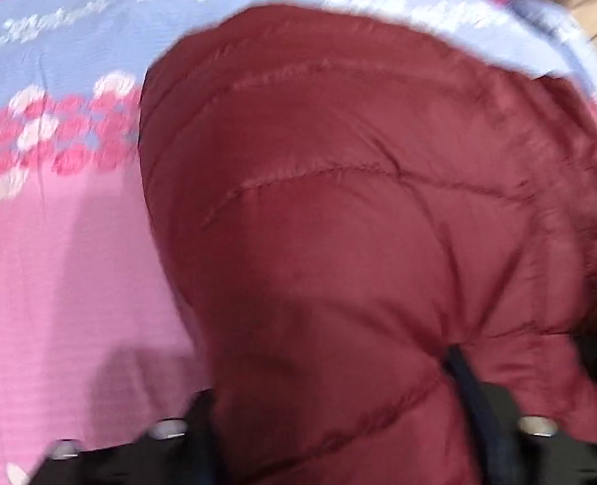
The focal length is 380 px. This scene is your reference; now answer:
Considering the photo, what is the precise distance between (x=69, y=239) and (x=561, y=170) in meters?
0.269

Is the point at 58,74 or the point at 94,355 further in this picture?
the point at 58,74

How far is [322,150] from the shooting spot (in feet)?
0.389

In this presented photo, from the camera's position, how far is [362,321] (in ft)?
0.297

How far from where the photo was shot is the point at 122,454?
72 mm

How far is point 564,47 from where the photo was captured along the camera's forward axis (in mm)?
426

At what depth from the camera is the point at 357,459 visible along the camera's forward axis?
0.069 metres

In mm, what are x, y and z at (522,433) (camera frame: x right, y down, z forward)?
(47, 42, 65)

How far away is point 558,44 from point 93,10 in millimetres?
628

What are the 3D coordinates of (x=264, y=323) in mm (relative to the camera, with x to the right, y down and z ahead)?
(-9, 20, 93)

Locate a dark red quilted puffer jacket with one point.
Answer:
[352, 221]

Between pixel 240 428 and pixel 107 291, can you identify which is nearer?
pixel 240 428

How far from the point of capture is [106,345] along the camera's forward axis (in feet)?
0.545

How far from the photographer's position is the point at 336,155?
0.118 m

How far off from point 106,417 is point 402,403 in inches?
5.45

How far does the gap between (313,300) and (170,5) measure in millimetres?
357

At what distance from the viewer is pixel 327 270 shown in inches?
3.81

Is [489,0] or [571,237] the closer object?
[571,237]
